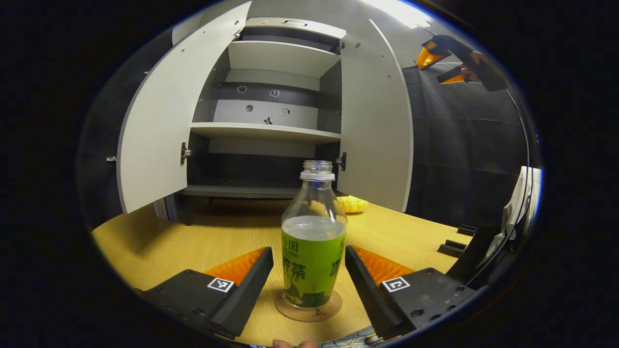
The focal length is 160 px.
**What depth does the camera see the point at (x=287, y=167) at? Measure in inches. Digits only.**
27.7

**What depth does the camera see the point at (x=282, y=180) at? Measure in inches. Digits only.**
26.5

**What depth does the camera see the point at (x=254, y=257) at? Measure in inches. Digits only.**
4.6

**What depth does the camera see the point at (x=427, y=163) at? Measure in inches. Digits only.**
40.8

